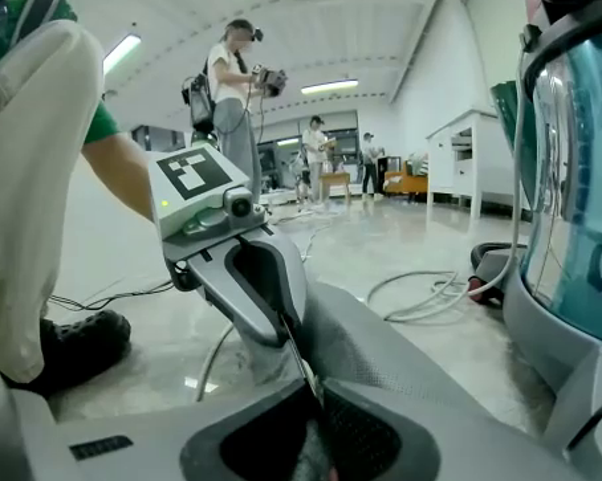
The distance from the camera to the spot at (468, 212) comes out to 1.39 m.
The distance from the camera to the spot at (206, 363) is 0.22 m.
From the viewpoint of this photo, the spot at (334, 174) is 2.76 m away.
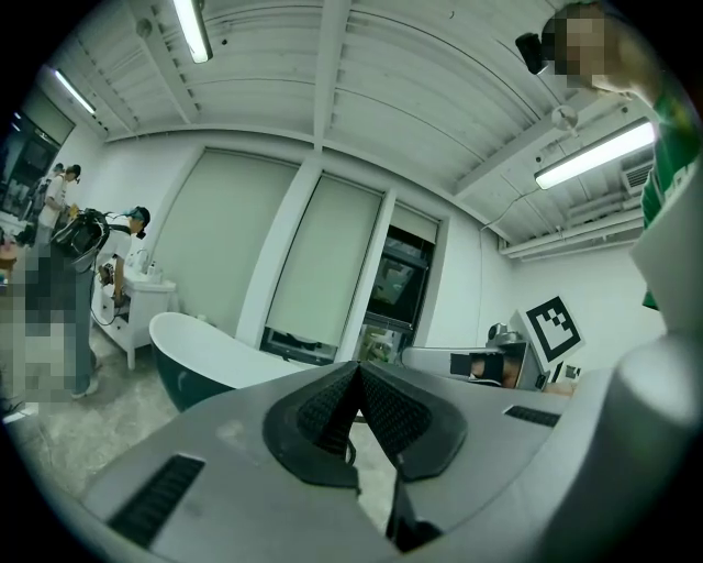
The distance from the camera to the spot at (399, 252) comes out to 1.90 m.
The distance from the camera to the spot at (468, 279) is 1.79 m.
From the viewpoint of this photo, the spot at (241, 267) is 1.48 m away.
